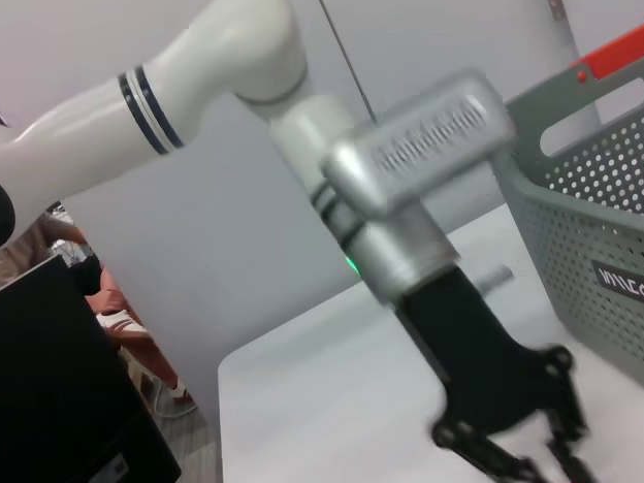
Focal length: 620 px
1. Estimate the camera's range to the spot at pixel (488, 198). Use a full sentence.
The distance from the camera to the spot at pixel (488, 198) is 85.3 cm.
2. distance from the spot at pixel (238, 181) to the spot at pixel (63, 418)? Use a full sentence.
Measured point to point, the spot at pixel (238, 181) and the spot at pixel (63, 418) are 33.8 cm apart.
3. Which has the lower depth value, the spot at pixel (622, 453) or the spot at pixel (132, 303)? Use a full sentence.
When the spot at pixel (622, 453) and the spot at pixel (132, 303) are compared by distance to the camera, the closer is the spot at pixel (622, 453).
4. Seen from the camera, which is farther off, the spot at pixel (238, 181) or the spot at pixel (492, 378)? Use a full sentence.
Of the spot at pixel (238, 181) and the spot at pixel (492, 378), the more remote from the camera is the spot at pixel (238, 181).
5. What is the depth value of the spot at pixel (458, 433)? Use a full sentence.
From where the picture was taken, the spot at pixel (458, 433) is about 35.4 cm away.
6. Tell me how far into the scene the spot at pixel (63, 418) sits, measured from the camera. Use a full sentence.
The distance between the camera and the spot at pixel (63, 418) comes out to 70.0 cm.
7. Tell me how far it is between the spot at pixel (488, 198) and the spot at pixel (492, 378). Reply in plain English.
Straight-line distance, the spot at pixel (488, 198) to the spot at pixel (492, 378): 52.9 cm.
